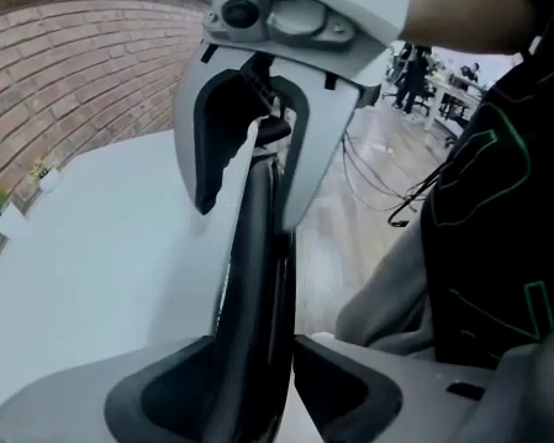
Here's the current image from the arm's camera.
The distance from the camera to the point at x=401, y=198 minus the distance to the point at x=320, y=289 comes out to 523 millimetres.
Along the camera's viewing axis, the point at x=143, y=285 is 147 millimetres out.
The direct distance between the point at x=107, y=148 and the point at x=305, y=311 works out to 991 millimetres.
